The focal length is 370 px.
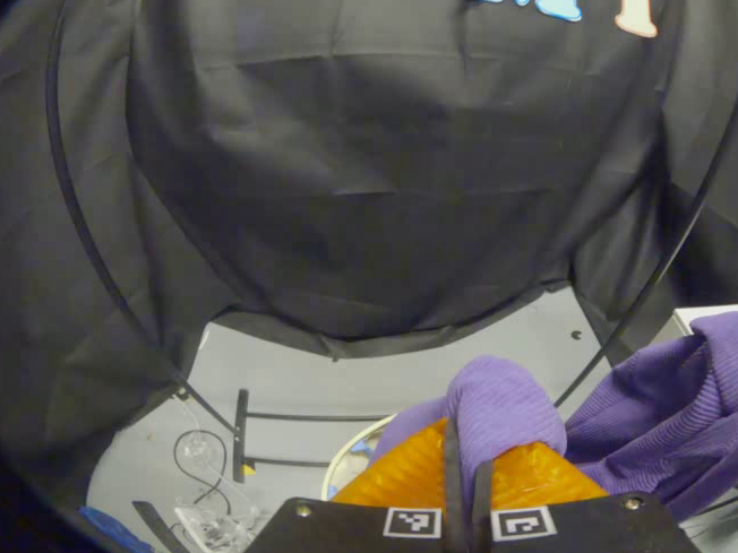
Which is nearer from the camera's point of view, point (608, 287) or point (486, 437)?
point (486, 437)

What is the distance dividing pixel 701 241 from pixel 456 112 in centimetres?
90.2

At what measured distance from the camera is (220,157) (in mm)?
800

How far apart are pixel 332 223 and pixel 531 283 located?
0.733 m

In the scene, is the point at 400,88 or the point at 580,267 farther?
the point at 580,267

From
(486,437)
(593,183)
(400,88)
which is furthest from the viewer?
(593,183)

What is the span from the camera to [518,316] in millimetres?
1345

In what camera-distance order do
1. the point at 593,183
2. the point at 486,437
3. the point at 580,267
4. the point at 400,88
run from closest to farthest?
the point at 486,437, the point at 400,88, the point at 593,183, the point at 580,267

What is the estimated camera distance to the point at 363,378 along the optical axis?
1220 millimetres

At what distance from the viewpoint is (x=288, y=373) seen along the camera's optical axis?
4.077 feet

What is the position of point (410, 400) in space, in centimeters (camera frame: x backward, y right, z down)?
(-114.6, 11.8, 47.6)

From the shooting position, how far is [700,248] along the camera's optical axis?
78.3 centimetres

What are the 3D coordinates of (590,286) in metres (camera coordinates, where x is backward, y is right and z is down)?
(-1.168, 0.817, 0.061)

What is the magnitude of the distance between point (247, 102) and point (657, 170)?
121.7cm

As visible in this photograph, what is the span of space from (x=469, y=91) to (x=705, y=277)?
38.53 inches

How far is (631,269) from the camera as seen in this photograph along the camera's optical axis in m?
1.011

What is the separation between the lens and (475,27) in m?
0.594

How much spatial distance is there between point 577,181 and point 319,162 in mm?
722

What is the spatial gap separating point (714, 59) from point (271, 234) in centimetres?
134.8

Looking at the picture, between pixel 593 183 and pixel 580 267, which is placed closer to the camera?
pixel 593 183

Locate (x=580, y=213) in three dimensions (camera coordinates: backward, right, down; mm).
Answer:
(-968, 651, -218)

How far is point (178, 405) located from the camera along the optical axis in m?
1.097

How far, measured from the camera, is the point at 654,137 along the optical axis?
0.787 m
